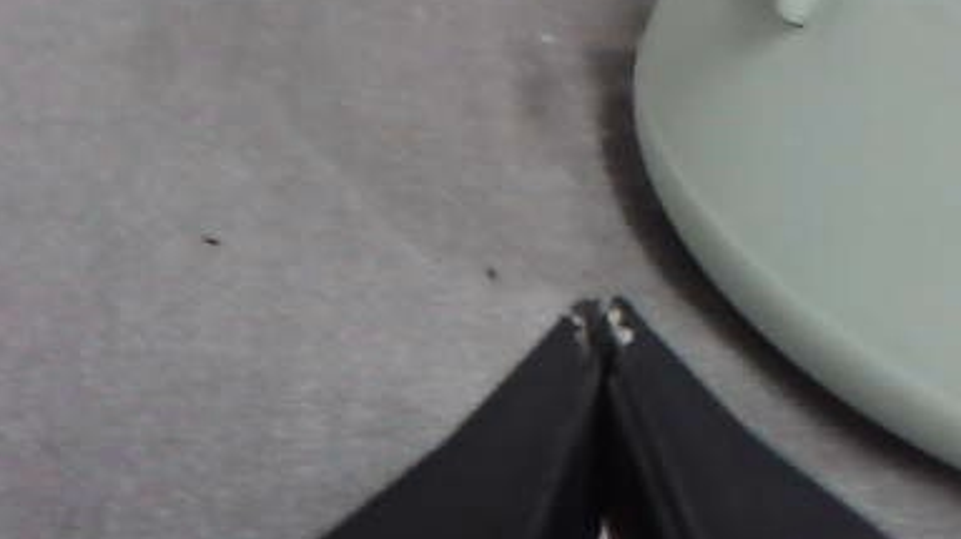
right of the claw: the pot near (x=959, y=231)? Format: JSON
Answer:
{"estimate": true}
